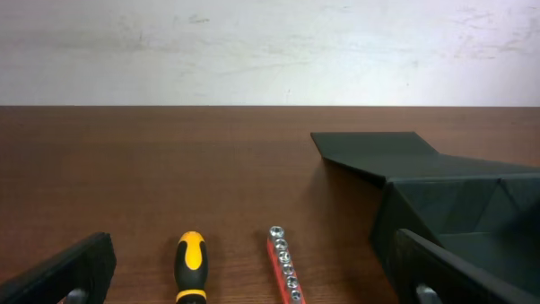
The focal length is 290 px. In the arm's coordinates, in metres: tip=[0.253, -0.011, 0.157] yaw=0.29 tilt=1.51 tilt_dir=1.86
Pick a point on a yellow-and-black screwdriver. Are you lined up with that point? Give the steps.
Yellow-and-black screwdriver: at (190, 271)
Where the gripper would land if lowered vertically: below the picture
Gap right in the picture ≈ -0.048 m
Gap up in the picture ≈ 0.097 m
Picture right, in the arm's axes = (cos(yaw), sin(yaw)) = (cos(0.29), sin(0.29)) = (0.958, 0.286)
Picture up, in the arm's axes = (-sin(yaw), cos(yaw)) = (-0.286, 0.958)
Move = gap right * picture right + gap up * picture up = -0.048 * (0.958, 0.286) + 0.097 * (-0.286, 0.958) = (-0.074, 0.079) m
New position = tip + move = (0.253, -0.011) + (-0.074, 0.079) = (0.179, 0.068) m
Length of the move = sqrt((-0.074)^2 + 0.079^2) = 0.108 m
Lined up (within 0.02 m)? 0.108 >= 0.02, so no
